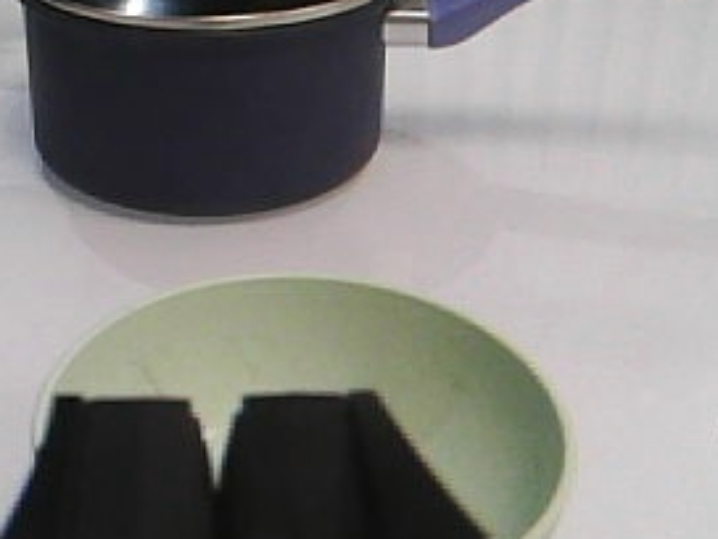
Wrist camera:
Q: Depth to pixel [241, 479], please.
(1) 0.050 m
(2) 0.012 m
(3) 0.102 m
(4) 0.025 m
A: 3
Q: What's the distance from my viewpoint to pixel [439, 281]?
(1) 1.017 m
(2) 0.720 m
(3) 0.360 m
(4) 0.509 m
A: 4
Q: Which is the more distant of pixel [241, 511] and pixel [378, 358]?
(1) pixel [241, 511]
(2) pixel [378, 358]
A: 2
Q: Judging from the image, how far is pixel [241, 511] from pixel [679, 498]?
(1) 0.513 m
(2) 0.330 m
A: 2
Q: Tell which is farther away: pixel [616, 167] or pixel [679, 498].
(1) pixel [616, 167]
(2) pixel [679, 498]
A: 1
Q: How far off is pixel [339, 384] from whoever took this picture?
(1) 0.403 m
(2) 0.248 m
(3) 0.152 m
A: 1
